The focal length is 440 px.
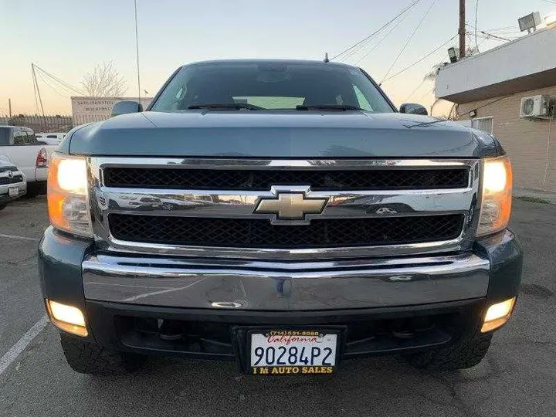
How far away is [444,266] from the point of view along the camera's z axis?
5.81 ft

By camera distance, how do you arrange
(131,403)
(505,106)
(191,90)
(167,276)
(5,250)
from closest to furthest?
1. (167,276)
2. (131,403)
3. (191,90)
4. (5,250)
5. (505,106)

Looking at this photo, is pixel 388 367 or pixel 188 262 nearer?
pixel 188 262

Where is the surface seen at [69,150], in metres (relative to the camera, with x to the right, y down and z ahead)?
(-0.87, -0.24, 1.83)

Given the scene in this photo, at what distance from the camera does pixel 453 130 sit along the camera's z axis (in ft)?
6.13

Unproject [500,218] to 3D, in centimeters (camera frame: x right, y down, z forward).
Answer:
(98, 4, 194)

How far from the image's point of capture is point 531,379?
8.11 ft

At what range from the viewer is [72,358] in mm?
2225

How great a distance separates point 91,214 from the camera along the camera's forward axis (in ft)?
5.84

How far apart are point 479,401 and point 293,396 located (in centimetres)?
96

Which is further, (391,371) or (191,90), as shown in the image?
(191,90)

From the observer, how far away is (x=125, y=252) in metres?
1.78

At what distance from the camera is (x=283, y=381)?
2.42m

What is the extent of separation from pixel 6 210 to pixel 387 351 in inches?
355

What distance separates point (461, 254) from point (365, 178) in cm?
53

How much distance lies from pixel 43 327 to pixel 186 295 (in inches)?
79.0

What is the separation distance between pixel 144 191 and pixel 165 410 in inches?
45.4

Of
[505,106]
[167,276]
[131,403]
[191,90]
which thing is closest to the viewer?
[167,276]

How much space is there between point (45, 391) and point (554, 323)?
3.40m

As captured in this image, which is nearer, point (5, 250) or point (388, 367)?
point (388, 367)

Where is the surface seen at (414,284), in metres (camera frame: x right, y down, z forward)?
(0.54, 0.30, 1.73)

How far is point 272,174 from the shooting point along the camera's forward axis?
67.7 inches

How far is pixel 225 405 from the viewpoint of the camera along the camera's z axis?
2211 millimetres
